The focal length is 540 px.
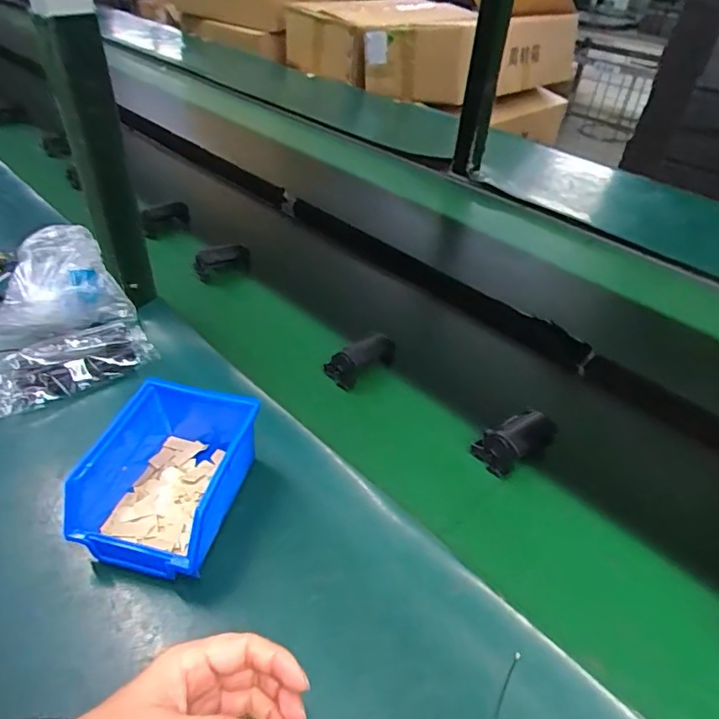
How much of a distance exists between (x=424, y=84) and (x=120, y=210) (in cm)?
126.2

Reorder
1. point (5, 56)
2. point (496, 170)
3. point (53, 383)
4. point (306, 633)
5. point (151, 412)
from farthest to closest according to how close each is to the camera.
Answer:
point (5, 56), point (496, 170), point (53, 383), point (151, 412), point (306, 633)

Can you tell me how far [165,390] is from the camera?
480 mm

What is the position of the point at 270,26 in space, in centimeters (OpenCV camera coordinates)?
(-28.2, -106.0, 171.8)

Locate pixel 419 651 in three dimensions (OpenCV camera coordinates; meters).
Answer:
(0.043, 0.207, 0.382)

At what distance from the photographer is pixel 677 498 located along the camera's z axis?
55.9cm

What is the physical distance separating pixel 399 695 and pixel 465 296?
1.712 ft

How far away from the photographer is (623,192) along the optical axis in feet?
3.35

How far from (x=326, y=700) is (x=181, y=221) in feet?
2.33

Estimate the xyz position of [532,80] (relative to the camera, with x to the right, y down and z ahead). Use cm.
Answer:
(52.9, -85.6, 165.4)

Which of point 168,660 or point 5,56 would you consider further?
point 5,56

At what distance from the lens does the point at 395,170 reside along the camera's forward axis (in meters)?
1.10

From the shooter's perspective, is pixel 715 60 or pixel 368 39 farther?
pixel 368 39

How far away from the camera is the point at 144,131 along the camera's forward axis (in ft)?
3.90

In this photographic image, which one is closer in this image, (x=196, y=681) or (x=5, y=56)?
(x=196, y=681)

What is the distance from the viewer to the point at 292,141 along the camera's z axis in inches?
47.44

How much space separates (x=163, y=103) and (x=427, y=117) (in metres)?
0.69

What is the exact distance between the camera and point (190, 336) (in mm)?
642

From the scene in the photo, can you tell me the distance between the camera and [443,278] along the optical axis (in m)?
0.79

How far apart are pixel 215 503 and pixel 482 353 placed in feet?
1.31

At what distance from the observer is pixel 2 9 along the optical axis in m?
1.94

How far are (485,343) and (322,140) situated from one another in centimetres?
73.3

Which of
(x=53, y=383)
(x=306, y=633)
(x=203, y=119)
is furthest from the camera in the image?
(x=203, y=119)
